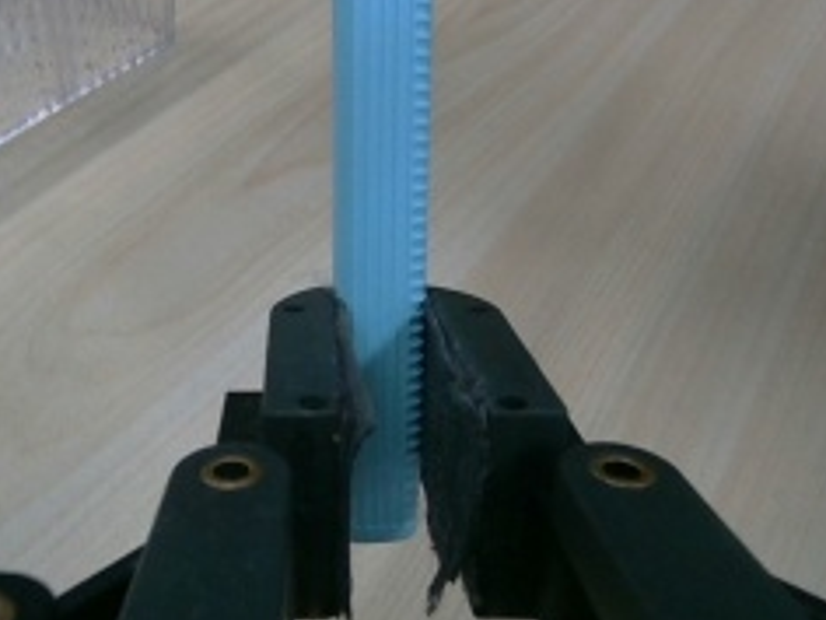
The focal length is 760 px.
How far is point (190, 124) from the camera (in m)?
0.24
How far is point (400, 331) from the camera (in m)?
0.09
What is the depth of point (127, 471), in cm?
16.9
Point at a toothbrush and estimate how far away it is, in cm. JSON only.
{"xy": [386, 232], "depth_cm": 8.6}
